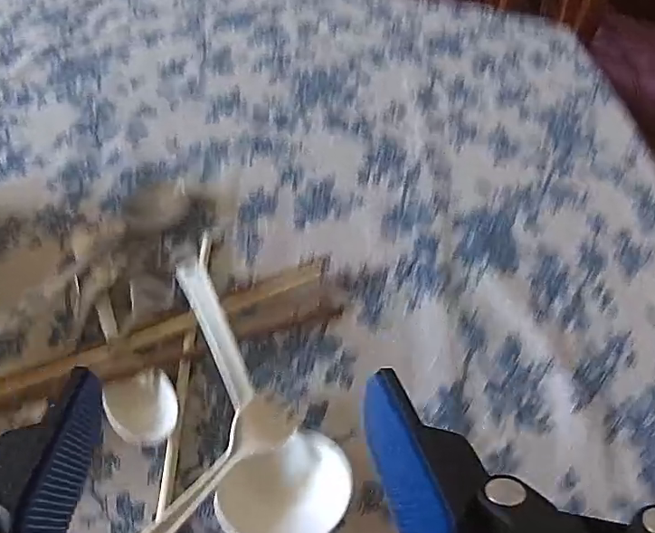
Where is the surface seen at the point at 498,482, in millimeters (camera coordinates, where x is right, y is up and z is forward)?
(29, -35, 83)

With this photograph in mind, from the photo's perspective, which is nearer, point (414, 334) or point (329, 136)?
point (414, 334)

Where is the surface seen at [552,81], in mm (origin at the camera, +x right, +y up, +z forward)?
(250, 193, 547)

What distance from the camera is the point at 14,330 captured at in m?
0.266

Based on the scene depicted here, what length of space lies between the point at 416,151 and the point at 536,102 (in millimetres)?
181

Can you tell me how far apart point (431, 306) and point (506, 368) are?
57 mm

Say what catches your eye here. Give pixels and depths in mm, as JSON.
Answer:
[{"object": "white spoon", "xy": [280, 491], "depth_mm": 227}]

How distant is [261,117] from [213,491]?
301 millimetres

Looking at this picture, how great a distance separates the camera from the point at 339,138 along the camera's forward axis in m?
0.422

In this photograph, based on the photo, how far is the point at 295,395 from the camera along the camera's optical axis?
26.5 centimetres

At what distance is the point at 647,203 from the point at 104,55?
0.522m

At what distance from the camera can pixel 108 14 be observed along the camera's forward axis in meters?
0.570

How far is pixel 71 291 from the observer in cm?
29.1

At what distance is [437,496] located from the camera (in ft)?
0.271

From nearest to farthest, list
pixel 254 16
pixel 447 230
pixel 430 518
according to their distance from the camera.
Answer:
1. pixel 430 518
2. pixel 447 230
3. pixel 254 16

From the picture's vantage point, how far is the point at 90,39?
52.0cm

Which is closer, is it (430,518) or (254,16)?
(430,518)

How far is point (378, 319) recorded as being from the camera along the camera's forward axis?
0.304 meters
